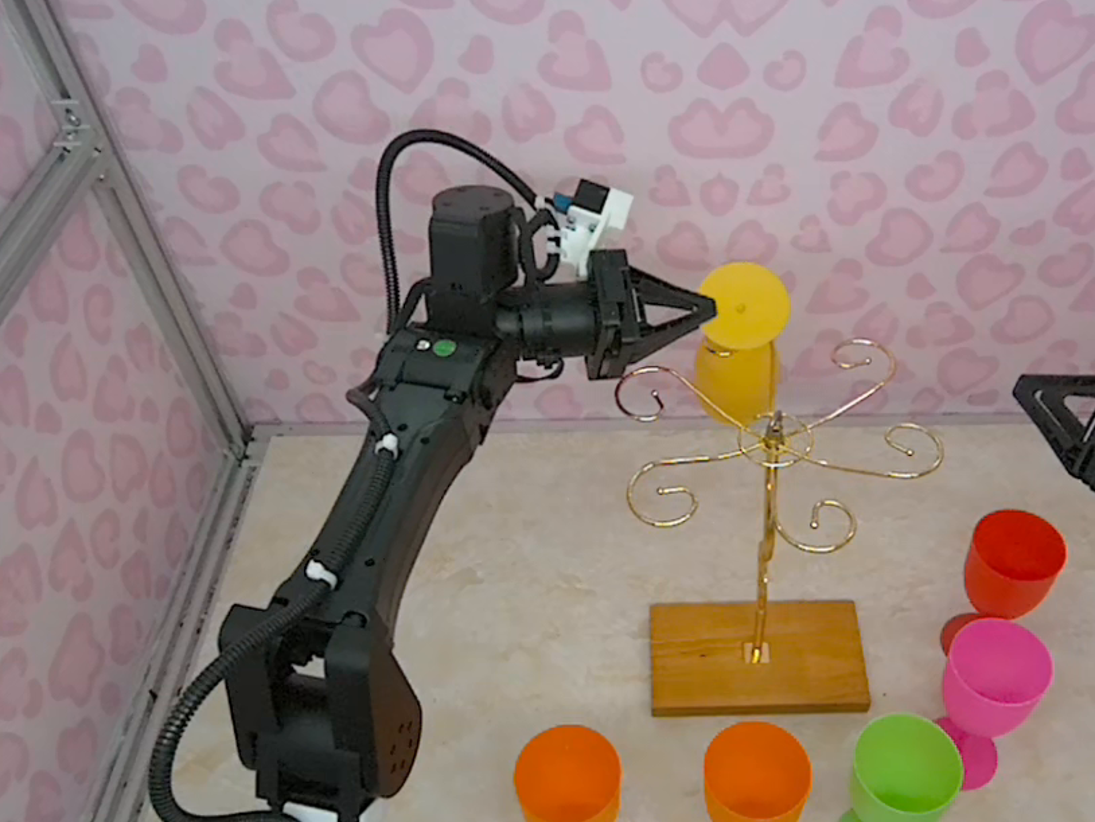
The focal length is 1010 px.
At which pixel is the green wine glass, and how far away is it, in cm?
(905, 778), 82.3 cm
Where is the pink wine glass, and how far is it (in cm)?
(994, 680), 82.0 cm
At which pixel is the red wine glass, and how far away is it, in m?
(1012, 560), 0.916 m
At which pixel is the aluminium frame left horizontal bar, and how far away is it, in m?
(22, 232), 0.833 m
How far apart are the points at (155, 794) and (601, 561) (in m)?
0.648
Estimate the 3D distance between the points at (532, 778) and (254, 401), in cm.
70.4
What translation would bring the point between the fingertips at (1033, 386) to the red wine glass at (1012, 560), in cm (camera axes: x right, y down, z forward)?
7.5, 12.6, 25.6
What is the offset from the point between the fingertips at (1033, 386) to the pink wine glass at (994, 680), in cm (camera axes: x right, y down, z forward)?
2.7, 21.9, 16.1
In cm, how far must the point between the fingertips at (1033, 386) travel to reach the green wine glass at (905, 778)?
34.4
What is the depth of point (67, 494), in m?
0.952
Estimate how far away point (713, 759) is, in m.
0.778
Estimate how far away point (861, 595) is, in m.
1.075
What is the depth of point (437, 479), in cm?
65.1
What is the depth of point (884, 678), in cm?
100.5
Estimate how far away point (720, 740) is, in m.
0.787
